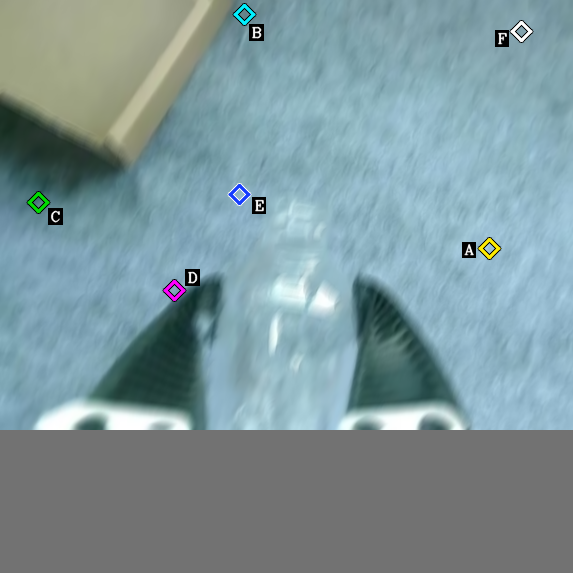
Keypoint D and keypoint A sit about 17.1 centimeters from each other.
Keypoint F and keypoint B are 16.9 centimeters apart.
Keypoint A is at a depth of 22.8 centimeters.
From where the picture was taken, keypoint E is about 19.9 centimeters away.
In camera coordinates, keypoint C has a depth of 17.9 centimeters.
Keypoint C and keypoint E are 8.9 centimeters apart.
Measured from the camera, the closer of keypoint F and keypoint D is keypoint D.
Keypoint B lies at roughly 20.8 centimeters from the camera.
